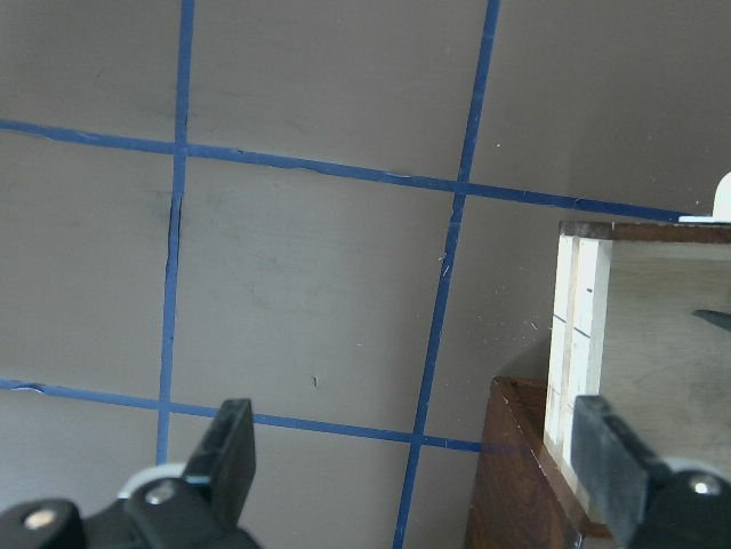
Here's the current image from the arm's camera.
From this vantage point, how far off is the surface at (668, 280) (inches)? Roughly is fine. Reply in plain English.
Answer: Measured from the camera, the surface at (668, 280) is 14 in away.
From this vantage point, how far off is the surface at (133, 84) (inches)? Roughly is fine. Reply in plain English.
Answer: Measured from the camera, the surface at (133, 84) is 17 in away.
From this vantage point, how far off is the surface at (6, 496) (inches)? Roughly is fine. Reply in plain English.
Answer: Measured from the camera, the surface at (6, 496) is 20 in away.
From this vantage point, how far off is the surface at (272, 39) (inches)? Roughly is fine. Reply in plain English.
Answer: Measured from the camera, the surface at (272, 39) is 17 in away.
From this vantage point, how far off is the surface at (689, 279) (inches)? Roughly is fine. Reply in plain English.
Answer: Measured from the camera, the surface at (689, 279) is 14 in away.
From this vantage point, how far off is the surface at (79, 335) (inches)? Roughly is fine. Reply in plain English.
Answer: Measured from the camera, the surface at (79, 335) is 19 in away.
